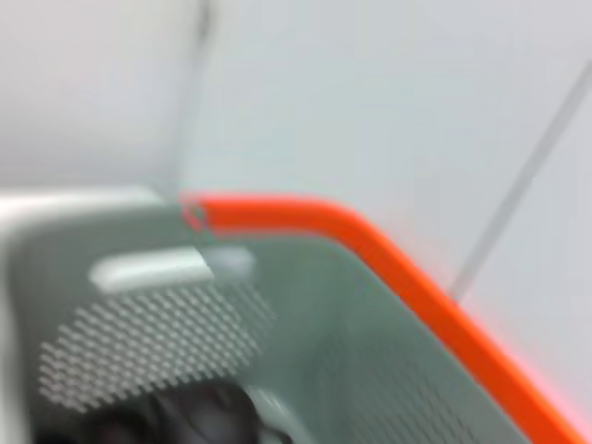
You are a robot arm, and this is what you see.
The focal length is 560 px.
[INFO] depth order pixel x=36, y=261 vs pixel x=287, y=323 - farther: pixel x=287, y=323
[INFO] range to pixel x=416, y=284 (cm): 37
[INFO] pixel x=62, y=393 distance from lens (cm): 38
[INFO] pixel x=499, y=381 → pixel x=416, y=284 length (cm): 8
